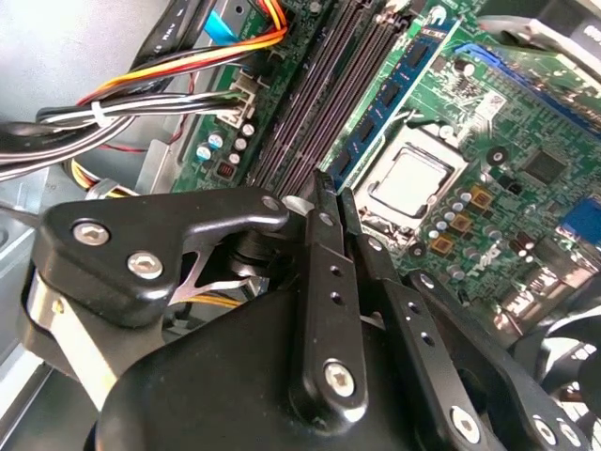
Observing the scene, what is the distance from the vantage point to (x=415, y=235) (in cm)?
23.5

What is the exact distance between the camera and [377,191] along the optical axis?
0.706 feet

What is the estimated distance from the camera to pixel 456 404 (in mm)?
70

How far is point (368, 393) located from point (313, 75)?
149 millimetres

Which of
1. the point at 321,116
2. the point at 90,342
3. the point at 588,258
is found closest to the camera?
the point at 90,342

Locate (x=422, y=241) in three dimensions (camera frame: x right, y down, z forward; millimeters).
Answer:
(79, 12, 238)

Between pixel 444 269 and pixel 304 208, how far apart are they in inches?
5.97

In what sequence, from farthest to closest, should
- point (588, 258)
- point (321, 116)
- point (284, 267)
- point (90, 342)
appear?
point (588, 258) > point (321, 116) > point (284, 267) > point (90, 342)

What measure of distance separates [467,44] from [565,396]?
18.1 centimetres

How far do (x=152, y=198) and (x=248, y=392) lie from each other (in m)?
0.054

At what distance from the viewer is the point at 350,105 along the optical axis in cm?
19.0

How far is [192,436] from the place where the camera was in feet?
0.175

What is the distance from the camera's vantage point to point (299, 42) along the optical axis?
17.6cm

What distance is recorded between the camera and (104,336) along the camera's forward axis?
6.8 centimetres

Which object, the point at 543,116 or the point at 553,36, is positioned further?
the point at 543,116

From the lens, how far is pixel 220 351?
68 millimetres

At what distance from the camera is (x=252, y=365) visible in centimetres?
6.9

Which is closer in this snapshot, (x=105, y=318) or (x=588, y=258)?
(x=105, y=318)

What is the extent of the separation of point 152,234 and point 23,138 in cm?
9.6

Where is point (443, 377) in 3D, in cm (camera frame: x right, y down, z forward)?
(3.0, 3.2, 7.6)

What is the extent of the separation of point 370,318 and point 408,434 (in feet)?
0.117

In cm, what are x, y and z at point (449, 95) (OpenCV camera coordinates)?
(7.8, -6.6, 19.3)
